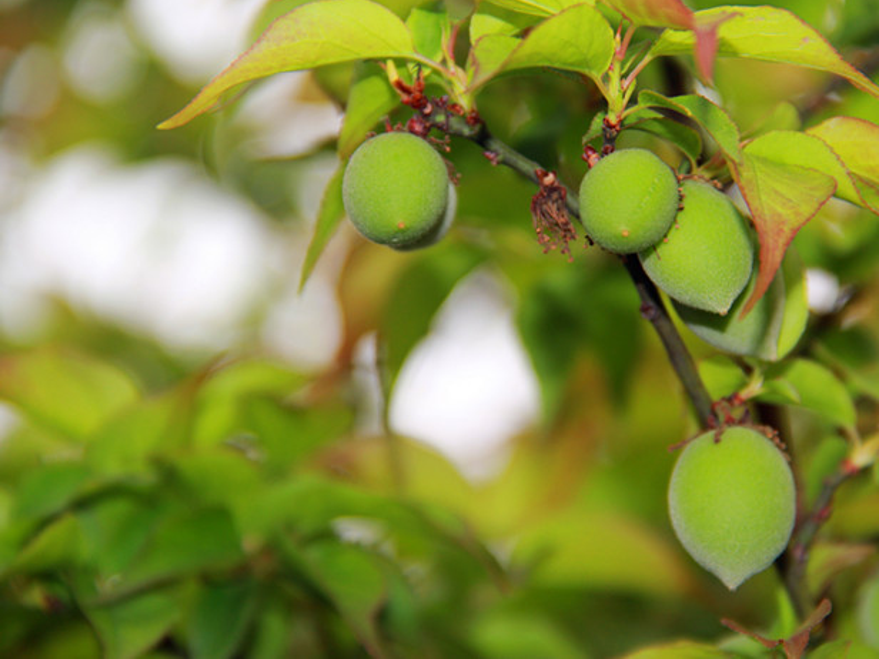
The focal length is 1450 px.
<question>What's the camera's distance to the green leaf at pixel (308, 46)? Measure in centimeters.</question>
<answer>24 cm</answer>
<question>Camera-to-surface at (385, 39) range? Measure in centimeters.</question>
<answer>24 cm</answer>
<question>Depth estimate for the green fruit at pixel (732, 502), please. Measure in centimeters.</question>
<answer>24 cm</answer>
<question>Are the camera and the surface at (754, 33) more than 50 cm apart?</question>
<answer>no</answer>
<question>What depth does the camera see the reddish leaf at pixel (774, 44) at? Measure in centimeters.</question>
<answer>23 cm</answer>
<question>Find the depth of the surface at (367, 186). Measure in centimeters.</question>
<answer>24 cm</answer>
